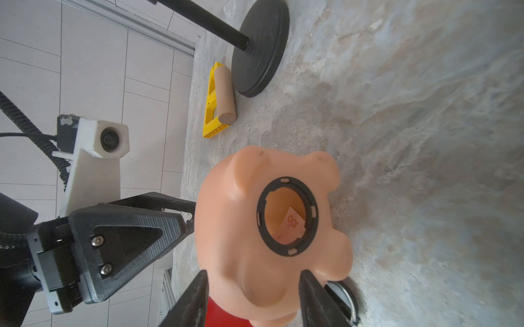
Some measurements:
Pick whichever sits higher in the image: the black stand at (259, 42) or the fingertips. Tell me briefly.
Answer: The black stand at (259, 42) is higher in the image.
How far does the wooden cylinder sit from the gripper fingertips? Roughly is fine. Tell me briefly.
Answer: 25 cm away.
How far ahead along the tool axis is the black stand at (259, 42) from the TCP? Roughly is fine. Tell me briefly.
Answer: Roughly 22 cm.
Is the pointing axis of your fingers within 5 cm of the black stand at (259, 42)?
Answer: nope
